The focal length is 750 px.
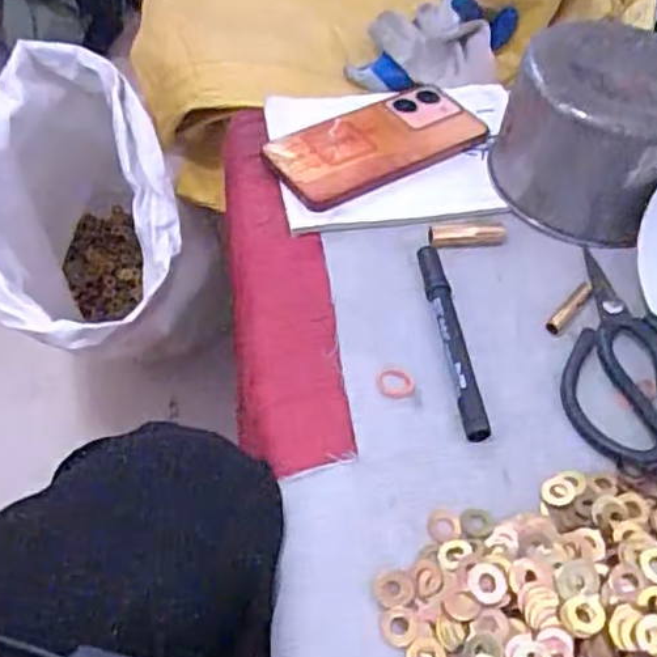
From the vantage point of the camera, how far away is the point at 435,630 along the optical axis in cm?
34.1

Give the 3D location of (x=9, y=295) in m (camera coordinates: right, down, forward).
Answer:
(-0.269, -0.029, 0.644)

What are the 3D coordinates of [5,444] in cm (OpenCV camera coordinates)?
(-39.1, 13.9, 94.1)

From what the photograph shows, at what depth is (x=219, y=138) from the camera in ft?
2.560

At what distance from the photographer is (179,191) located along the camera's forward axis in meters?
0.777

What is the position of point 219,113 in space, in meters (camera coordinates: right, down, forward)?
(-0.109, -0.215, 0.742)

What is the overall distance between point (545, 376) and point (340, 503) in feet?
0.465

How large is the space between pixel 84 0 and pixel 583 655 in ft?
3.418

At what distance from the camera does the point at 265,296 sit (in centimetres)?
46.6

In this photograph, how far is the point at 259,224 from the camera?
0.500 metres

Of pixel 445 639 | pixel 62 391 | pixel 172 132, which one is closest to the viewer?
pixel 445 639

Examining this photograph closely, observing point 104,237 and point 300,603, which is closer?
point 300,603

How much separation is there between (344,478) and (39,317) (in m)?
0.363

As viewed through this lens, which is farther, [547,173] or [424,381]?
[547,173]

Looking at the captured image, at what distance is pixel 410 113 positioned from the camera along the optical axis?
549 mm

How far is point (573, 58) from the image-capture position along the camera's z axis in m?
0.462

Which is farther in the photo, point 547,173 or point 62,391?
point 62,391

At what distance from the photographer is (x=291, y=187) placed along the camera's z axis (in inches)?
20.02

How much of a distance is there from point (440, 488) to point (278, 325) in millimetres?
137

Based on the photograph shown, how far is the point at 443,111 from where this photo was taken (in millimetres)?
555

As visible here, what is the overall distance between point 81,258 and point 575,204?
0.701 m

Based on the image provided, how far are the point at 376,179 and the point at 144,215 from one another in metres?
0.269

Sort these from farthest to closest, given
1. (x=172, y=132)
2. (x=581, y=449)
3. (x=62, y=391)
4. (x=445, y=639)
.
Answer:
(x=62, y=391) > (x=172, y=132) > (x=581, y=449) > (x=445, y=639)
